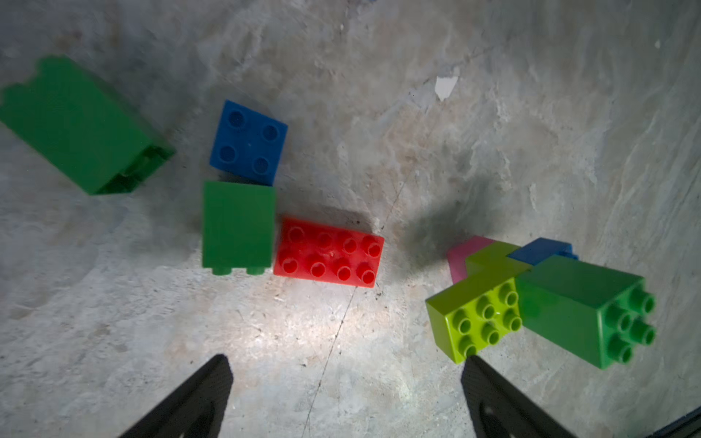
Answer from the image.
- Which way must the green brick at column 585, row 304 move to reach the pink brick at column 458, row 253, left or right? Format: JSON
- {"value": "left"}
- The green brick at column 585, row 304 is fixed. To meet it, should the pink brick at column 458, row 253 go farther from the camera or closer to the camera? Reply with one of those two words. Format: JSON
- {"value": "closer"}
